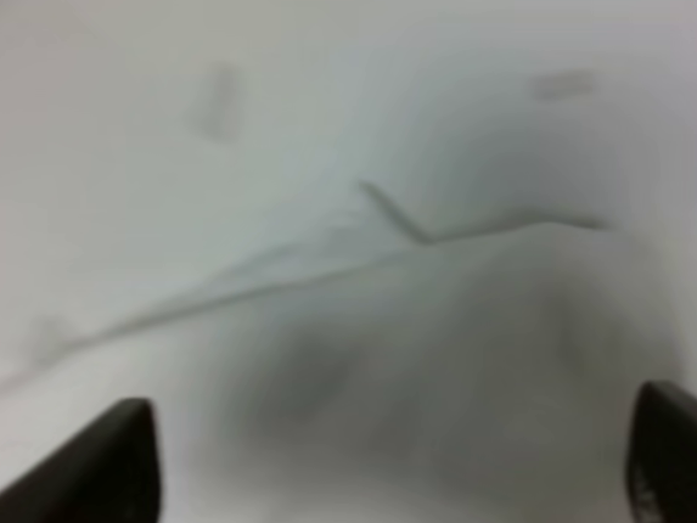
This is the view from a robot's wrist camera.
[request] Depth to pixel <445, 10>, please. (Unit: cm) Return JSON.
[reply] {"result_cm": 25.9}
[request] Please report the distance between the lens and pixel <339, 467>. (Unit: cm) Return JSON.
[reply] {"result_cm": 23.1}
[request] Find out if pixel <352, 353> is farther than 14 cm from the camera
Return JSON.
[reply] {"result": true}
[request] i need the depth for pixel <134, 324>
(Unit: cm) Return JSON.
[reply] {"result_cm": 23.2}
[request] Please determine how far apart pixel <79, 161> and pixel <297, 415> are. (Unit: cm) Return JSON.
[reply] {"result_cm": 10.6}
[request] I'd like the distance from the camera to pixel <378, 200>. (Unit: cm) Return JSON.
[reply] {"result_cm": 24.5}
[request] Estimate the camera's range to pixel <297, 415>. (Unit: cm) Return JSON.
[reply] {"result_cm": 23.0}
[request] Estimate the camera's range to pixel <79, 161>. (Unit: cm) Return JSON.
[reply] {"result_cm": 23.7}
